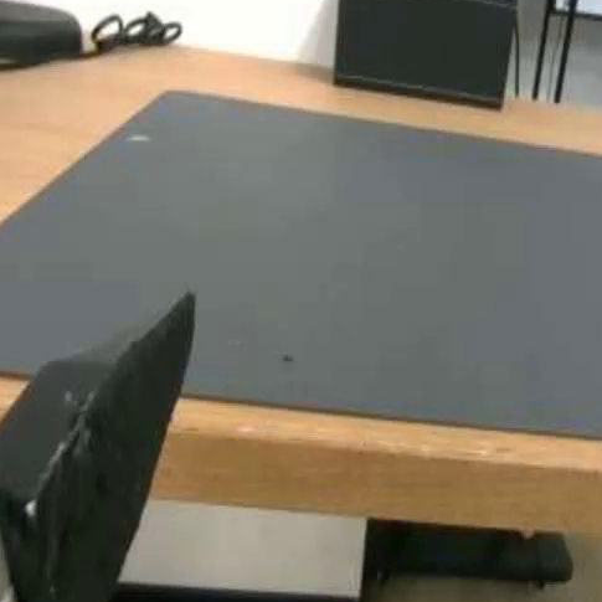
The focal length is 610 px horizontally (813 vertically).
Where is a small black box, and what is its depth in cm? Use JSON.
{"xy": [412, 37], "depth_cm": 68.4}
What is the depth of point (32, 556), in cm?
7.9
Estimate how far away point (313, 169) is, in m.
0.43
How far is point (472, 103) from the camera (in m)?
0.71
